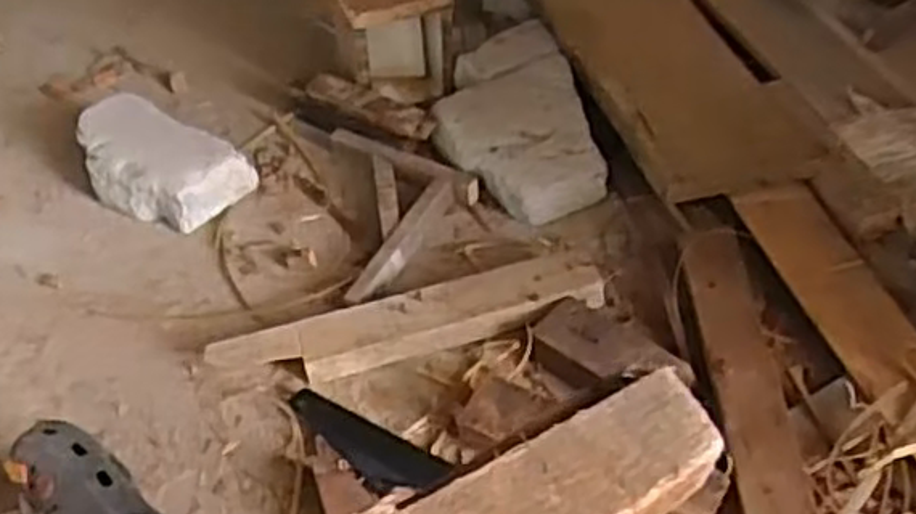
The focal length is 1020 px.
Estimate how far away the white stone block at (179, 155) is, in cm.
119.4
